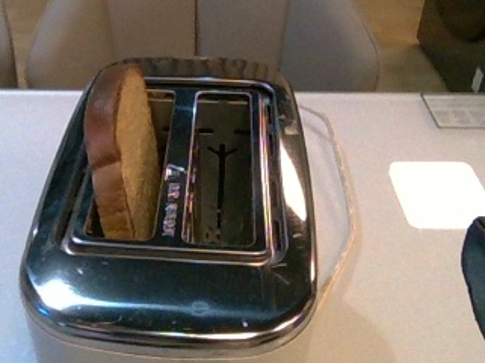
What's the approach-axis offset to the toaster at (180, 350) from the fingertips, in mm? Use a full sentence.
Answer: The forward distance from the fingertips along the gripper's pointing direction to the toaster at (180, 350) is 99 mm.
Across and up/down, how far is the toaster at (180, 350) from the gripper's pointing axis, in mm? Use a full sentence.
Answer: Aligning the claw with the toaster at (180, 350) in the gripper's own frame takes 1 mm left and 159 mm down.
